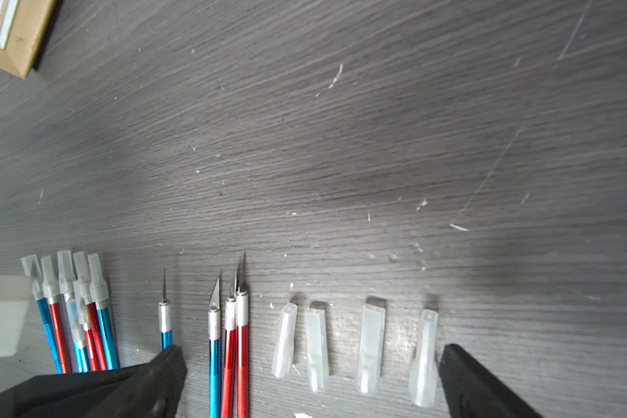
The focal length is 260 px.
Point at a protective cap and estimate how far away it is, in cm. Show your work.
Location: (423, 372)
Edges: (421, 407), (428, 309)
Span in the image = sqrt((428 - 421)^2 + (407 - 309)^2) = 98 px
Real span ≈ 4.7 cm
Distance = focal length * real span / span in the image = 260 * 4.7 / 98 = 12.5 cm
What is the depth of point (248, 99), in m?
0.16
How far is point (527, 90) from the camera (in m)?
0.10
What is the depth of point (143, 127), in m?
0.20
